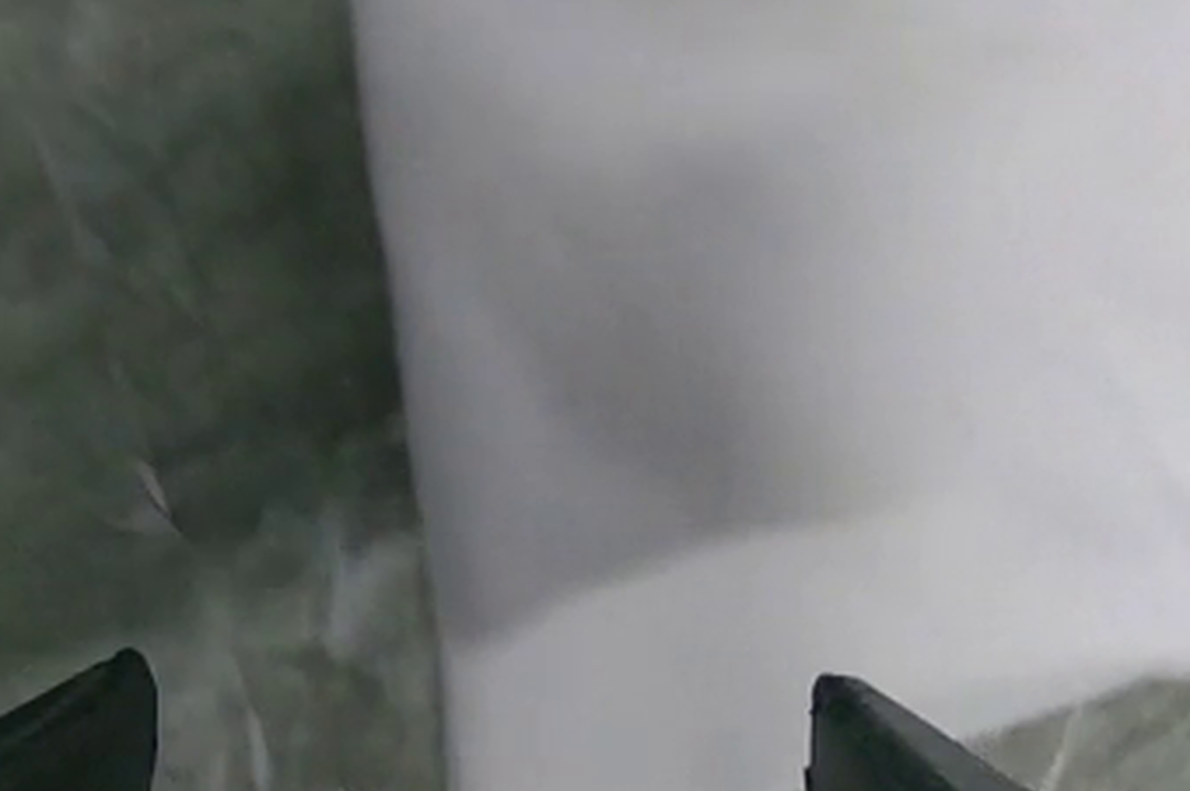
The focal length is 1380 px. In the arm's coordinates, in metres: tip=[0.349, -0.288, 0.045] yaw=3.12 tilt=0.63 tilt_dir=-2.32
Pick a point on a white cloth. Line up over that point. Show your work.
White cloth: pixel (1013, 166)
Spot straight below the gripper: (376, 583)
Error right in the picture ≈ 0.089 m
Error up in the picture ≈ 0.049 m
Picture right, in the arm's axes = (cos(yaw), sin(yaw)) = (cos(3.12), sin(3.12)) = (-1.000, 0.022)
Picture up, in the arm's axes = (-sin(yaw), cos(yaw)) = (-0.022, -1.000)
Move = error right × picture right + error up × picture up = 0.089 × (-1.000, 0.022) + 0.049 × (-0.022, -1.000) = (-0.090, -0.047) m
Goal = tip + move = (0.349, -0.288) + (-0.090, -0.047) = (0.259, -0.335) m
Distance to move = √((-0.090)² + (-0.047)²) = 0.102 m
Lined up already (within 0.02 m)? 0.102 ≥ 0.02, so no
